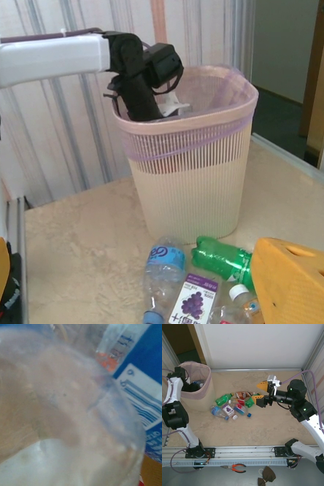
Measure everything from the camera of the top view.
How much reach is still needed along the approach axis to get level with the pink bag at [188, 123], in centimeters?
33.4 cm

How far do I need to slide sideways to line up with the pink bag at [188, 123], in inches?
Right by 3.4 in

